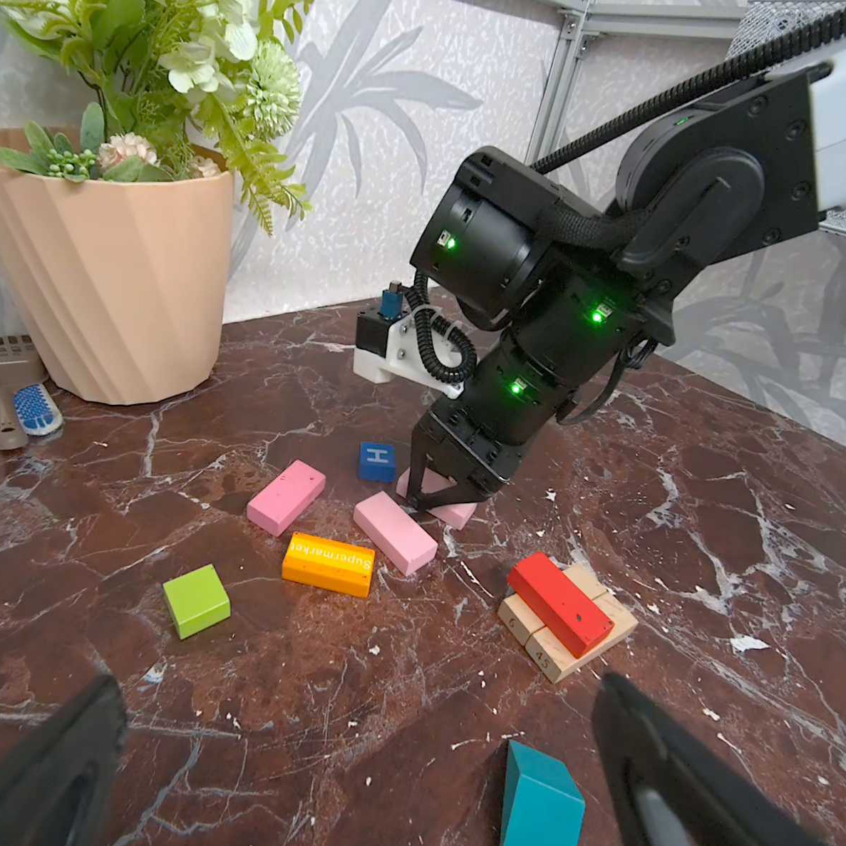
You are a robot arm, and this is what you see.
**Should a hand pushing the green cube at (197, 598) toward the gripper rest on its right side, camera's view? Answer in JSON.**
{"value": "no"}

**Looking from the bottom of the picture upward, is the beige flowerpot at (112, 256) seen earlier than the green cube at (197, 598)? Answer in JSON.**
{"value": "no"}

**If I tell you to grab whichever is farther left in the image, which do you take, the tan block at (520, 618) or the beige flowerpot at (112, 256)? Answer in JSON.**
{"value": "the beige flowerpot"}

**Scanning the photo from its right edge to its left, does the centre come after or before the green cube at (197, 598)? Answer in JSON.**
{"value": "before"}

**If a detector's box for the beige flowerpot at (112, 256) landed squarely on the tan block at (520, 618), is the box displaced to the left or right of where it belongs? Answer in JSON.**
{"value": "right"}

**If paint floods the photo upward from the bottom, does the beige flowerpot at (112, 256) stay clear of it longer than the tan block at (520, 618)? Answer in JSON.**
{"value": "yes"}

